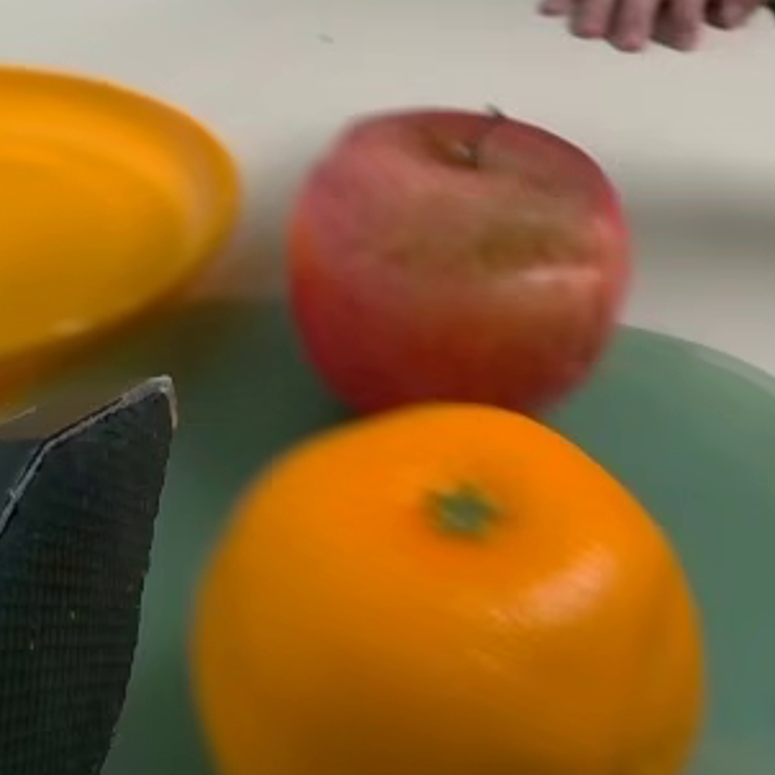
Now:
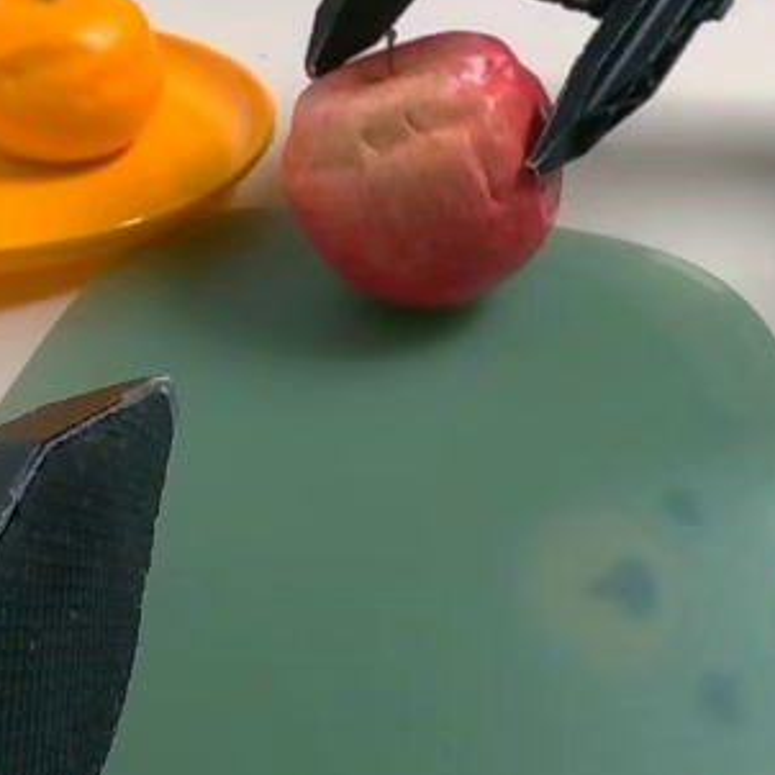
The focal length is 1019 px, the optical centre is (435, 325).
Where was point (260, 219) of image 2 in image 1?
[231, 316]
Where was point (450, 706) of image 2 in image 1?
out of view
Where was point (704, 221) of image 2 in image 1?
[766, 314]
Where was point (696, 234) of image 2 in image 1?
[760, 331]
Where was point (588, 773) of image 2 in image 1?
out of view
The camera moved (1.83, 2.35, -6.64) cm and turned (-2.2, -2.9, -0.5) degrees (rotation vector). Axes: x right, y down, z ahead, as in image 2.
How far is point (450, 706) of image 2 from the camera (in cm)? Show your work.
Same point in image 1: out of view, so can't triangulate
Depth by eye ≈ 20.0 cm
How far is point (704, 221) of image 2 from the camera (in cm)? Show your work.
Same point in image 1: (766, 314)
Lens distortion: small
Corrected for the turn = (766, 314) rotated by (2.2, 2.9, 0.5) degrees = (825, 277)
Shift in x = 825 − 704 = 121 px
Pixels from centre = 825 − 435 = 390 px
Depth = (focal length × move right − pixels from centre × move ahead) / shift = (1019 × 1.83 − 390 × (-6.64)) / 121 = (1864.77 − (-2589.6)) / 121 = 4454.37 / 121 = 36.8 cm
